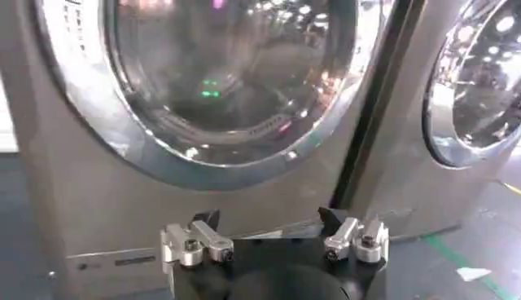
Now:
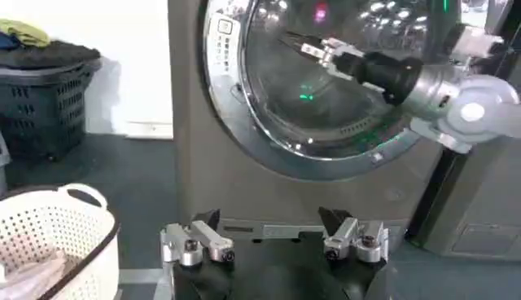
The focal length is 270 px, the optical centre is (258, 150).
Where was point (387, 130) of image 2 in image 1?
[299, 127]
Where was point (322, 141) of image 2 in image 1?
[231, 144]
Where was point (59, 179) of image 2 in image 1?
out of view
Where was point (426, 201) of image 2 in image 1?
[339, 195]
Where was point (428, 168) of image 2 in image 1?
[339, 162]
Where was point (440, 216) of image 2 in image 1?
[352, 207]
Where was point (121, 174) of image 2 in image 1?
out of view
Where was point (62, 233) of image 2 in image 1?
out of view
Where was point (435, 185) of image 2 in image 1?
[346, 178]
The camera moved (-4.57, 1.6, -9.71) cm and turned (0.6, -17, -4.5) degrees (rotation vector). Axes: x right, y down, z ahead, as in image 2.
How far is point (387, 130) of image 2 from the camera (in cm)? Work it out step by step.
Match in image 1: (299, 127)
Lens distortion: small
Without the rotation = (299, 127) rotated by (-0.6, 17, 4.5) degrees = (389, 135)
Disparity in y = 135 − 130 = 5 px, too small to triangulate
Estimated depth ≈ 63.0 cm
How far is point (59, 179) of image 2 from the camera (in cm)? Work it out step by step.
Match in image 1: out of view, so can't triangulate
Estimated depth ≈ 95.4 cm
